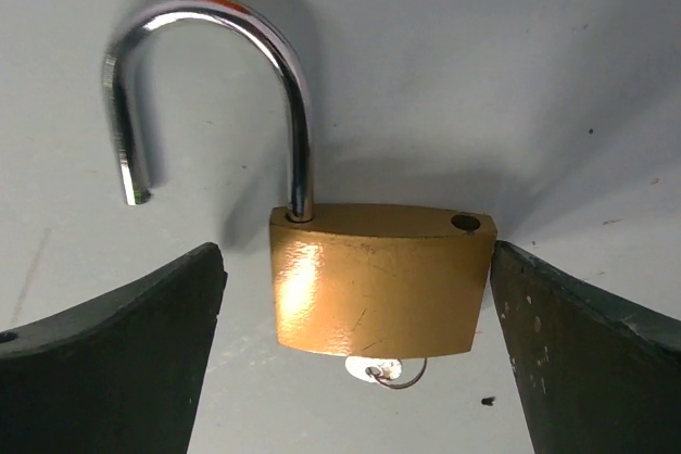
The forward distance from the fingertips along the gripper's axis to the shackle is 1 in.
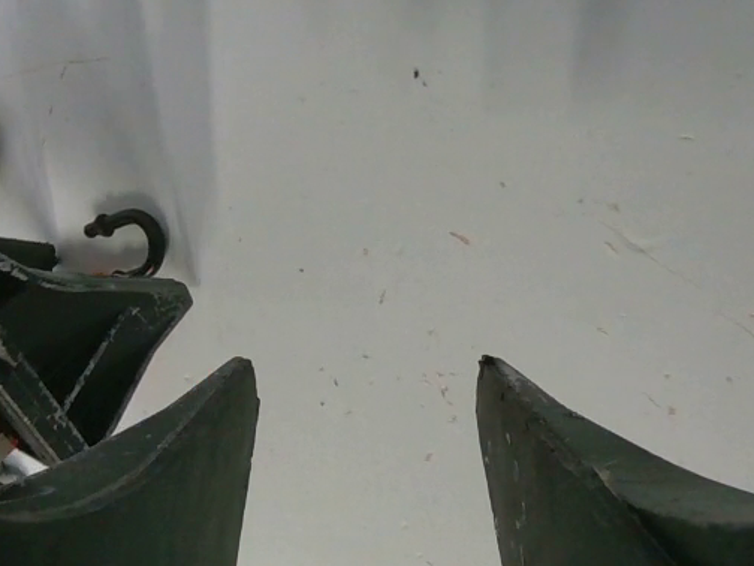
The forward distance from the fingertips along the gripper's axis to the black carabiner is 5 in.
